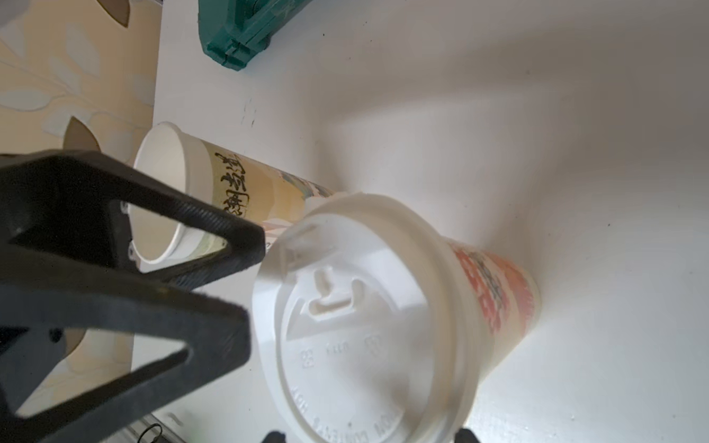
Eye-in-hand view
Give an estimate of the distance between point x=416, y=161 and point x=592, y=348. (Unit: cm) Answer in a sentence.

It comes to 18.6 cm.

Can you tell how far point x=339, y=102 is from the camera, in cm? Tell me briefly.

Looks like 38.4 cm.

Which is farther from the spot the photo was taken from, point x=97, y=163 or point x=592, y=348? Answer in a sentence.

That would be point x=592, y=348.

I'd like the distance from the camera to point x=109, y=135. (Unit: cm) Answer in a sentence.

That's 70.0 cm.

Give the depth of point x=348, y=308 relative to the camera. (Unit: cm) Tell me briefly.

Roughly 12.1 cm from the viewpoint.

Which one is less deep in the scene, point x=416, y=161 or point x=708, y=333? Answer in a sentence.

That would be point x=708, y=333.

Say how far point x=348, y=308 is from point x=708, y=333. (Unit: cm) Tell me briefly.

About 21.1 cm, straight-line.

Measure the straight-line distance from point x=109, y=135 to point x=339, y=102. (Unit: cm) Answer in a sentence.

It comes to 55.1 cm.

